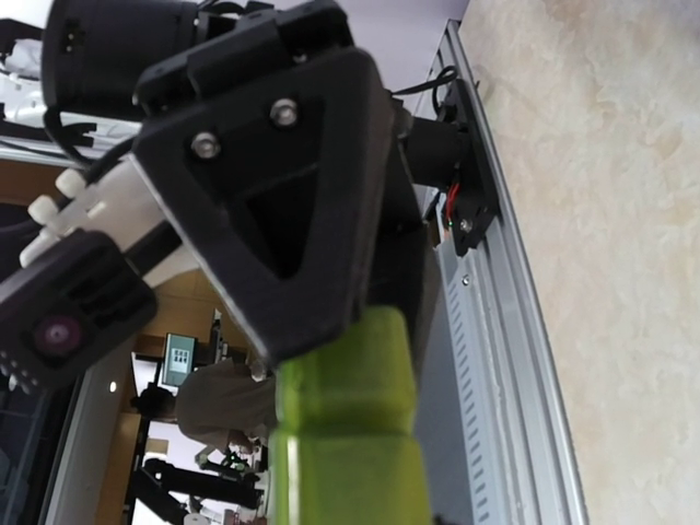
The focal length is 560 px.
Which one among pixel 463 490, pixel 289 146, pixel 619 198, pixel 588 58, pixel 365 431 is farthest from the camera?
pixel 463 490

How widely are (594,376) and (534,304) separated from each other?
0.09 metres

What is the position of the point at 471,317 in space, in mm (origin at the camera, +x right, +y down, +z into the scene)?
(105, 45, 452)

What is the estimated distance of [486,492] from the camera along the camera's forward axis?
0.37 meters

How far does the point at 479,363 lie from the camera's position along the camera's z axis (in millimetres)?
422

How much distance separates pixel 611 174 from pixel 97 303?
26.6 cm

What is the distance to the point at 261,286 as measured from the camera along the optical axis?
10.3cm

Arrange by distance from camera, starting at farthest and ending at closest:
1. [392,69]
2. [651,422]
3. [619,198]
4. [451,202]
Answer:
[392,69] → [451,202] → [619,198] → [651,422]

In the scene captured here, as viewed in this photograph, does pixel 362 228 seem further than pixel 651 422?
No

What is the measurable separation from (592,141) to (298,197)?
232 millimetres

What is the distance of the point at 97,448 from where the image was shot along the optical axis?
4376 mm

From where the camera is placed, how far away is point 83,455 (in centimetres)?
427.0

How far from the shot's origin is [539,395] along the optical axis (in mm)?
334

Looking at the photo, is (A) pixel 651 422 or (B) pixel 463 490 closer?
(A) pixel 651 422

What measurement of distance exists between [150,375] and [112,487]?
4.504 feet

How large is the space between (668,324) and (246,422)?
2645 mm

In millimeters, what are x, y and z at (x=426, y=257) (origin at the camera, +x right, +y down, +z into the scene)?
(25, -2, 169)

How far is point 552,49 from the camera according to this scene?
1.226ft

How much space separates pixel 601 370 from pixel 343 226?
0.751 feet

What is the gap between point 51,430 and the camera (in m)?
4.17

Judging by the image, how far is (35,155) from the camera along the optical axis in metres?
0.75

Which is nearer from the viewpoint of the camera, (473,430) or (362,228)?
(362,228)

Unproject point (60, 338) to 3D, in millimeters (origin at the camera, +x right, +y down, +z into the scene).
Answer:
(-91, 24, 166)
